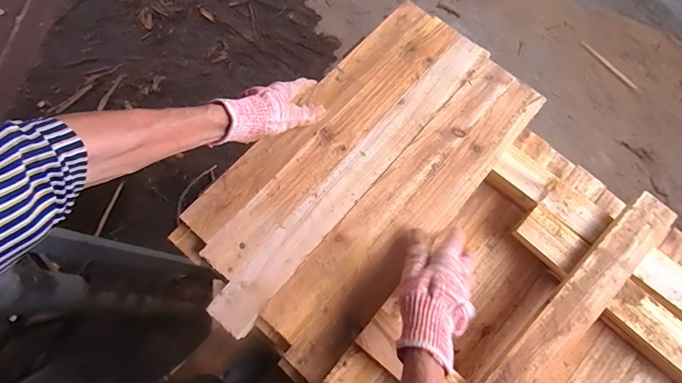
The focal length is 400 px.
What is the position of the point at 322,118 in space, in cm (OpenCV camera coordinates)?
(-2.5, -9.9, 54.0)

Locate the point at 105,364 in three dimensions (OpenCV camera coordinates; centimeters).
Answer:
(-118.2, 86.6, 198.9)

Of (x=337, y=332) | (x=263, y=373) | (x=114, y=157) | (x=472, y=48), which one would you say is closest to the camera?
(x=114, y=157)

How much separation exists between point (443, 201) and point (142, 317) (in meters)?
2.041

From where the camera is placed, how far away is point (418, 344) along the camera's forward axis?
38.0 centimetres

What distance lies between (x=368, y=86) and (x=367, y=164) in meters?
0.121

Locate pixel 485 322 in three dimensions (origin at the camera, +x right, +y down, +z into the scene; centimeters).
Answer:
(19.6, 17.8, 54.0)

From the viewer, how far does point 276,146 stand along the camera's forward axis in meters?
0.526

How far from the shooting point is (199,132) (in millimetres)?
425

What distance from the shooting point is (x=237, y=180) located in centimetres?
51.0

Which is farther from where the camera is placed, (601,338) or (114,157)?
(601,338)

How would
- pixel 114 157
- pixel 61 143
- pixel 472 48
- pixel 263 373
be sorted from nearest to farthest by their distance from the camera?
pixel 61 143
pixel 114 157
pixel 472 48
pixel 263 373

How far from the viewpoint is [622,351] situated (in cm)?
53.7

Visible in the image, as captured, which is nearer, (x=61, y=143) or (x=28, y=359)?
(x=61, y=143)

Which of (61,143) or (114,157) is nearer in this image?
(61,143)

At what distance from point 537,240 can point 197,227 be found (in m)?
0.447

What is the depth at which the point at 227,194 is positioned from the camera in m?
0.504

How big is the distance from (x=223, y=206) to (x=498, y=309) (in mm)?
396

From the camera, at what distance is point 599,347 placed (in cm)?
53.8

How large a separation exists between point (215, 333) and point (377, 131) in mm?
972

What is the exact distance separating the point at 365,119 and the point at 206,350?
991 millimetres

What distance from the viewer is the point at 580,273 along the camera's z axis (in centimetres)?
50.8

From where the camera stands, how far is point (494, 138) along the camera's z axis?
54.4cm
